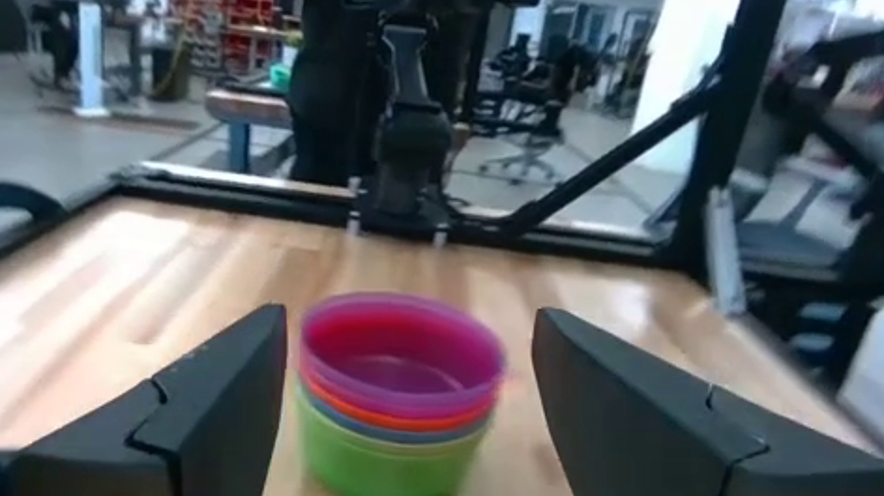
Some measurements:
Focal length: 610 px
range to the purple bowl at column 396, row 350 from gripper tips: 294 mm.
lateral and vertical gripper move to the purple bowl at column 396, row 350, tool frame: Right: 9 mm and down: 153 mm.
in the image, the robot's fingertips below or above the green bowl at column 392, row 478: Above.
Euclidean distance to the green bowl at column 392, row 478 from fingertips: 236 mm.
